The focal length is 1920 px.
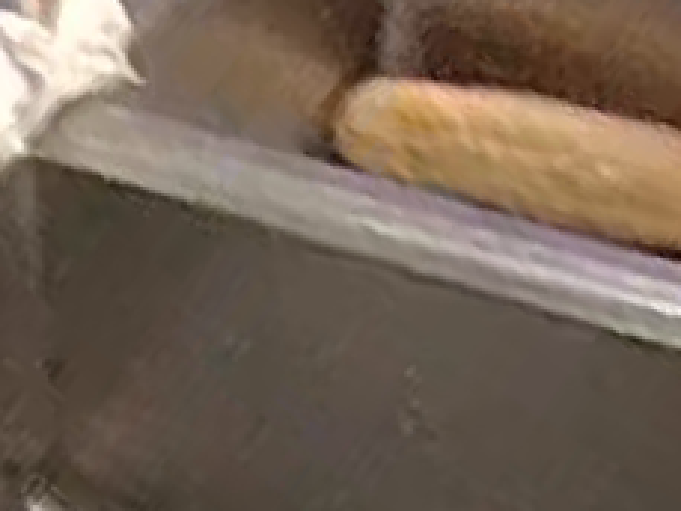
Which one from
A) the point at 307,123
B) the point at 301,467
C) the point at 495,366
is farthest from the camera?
the point at 307,123

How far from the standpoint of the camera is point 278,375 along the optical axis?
33.99 inches

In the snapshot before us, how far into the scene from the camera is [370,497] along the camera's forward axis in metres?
0.882

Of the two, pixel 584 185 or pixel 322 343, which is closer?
pixel 322 343

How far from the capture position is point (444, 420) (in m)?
0.838

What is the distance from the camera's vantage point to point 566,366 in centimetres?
78.7

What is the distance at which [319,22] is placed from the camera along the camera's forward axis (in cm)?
117.1

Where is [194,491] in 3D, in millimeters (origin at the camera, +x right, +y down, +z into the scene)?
(-69, 112, 912)

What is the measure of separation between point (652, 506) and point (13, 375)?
29.9 cm

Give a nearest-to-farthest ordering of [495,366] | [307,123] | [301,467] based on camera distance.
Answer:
[495,366] → [301,467] → [307,123]

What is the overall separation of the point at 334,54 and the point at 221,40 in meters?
0.071

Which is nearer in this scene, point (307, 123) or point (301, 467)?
point (301, 467)

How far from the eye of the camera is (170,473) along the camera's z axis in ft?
2.996

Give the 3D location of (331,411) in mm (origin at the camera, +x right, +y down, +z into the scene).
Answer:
(-4, 70, 863)

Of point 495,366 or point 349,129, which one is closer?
point 495,366

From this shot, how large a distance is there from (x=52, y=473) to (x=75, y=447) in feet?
0.065

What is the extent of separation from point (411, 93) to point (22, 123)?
0.436 m

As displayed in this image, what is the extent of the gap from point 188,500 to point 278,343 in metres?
0.111

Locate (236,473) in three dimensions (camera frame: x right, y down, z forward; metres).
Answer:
(-0.049, 0.102, 0.902)

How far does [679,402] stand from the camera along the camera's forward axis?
2.540 feet

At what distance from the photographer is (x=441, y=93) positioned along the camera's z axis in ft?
4.134

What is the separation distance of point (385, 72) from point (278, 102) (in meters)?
0.075

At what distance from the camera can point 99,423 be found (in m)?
0.906
